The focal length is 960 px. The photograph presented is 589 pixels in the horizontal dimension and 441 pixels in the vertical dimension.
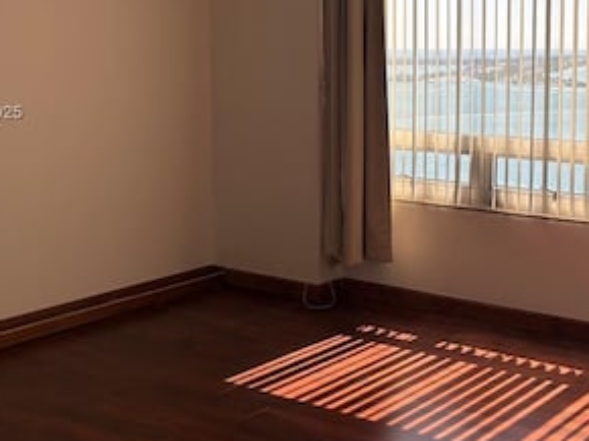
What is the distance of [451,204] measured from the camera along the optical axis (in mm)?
4985

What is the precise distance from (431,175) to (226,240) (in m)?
1.48

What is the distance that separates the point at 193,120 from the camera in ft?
19.0

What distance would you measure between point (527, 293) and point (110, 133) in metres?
2.39

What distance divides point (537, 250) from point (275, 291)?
1.66m

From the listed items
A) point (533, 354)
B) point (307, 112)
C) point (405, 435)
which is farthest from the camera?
point (307, 112)

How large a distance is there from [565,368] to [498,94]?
1.38 metres

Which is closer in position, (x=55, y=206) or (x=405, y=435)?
(x=405, y=435)

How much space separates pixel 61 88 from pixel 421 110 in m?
1.87

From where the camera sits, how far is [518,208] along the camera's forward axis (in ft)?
15.5

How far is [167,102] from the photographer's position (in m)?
5.62

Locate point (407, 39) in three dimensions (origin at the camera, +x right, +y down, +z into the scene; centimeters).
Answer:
(60, -97, 503)

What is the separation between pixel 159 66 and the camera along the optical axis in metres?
5.54

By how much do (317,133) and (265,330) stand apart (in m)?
1.12

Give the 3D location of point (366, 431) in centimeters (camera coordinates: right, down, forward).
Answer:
(28, 79, 370)

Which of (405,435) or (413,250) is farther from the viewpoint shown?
(413,250)

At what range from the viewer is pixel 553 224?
4621 millimetres

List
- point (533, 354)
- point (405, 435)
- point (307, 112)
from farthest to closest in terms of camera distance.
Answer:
point (307, 112)
point (533, 354)
point (405, 435)

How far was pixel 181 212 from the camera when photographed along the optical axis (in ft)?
19.0

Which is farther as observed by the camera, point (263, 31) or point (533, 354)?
point (263, 31)

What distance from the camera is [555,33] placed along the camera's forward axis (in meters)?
4.44

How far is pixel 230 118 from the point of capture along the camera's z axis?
228 inches

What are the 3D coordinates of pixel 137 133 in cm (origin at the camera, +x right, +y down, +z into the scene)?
(-87, -50, 548)
